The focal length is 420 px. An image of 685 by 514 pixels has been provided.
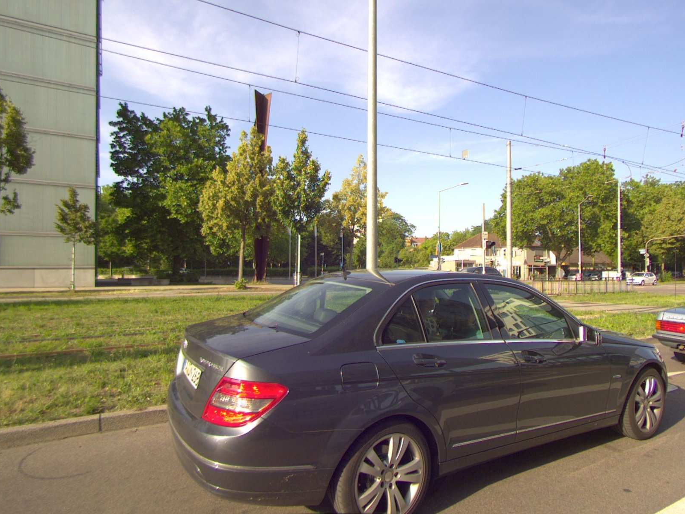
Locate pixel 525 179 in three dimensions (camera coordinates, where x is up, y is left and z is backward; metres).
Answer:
(10.03, -24.64, -57.18)

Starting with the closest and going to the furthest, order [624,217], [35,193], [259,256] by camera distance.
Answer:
[35,193], [259,256], [624,217]

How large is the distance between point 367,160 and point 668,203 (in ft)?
221

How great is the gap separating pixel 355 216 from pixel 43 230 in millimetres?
23799

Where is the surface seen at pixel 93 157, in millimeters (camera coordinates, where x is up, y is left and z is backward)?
(7307, 19146, -32359)

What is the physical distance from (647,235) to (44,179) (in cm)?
6348

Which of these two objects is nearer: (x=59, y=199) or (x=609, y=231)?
(x=59, y=199)

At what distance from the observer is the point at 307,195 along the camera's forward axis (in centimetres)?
1709

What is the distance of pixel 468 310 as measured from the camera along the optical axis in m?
3.07

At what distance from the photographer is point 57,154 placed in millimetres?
31096

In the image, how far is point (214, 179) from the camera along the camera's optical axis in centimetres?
3180

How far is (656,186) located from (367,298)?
8687 cm

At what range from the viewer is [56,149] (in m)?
31.1

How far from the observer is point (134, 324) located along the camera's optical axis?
934cm

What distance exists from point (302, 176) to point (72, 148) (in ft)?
81.5

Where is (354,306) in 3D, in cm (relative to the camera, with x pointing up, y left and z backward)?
(-30, -8, -263)

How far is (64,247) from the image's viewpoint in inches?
1226

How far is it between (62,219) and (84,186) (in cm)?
692

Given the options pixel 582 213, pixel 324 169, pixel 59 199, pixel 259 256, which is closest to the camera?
pixel 324 169

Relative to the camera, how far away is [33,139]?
30.4 meters

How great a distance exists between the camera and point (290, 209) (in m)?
17.1

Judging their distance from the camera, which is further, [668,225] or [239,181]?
[668,225]

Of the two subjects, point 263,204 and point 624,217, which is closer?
point 263,204
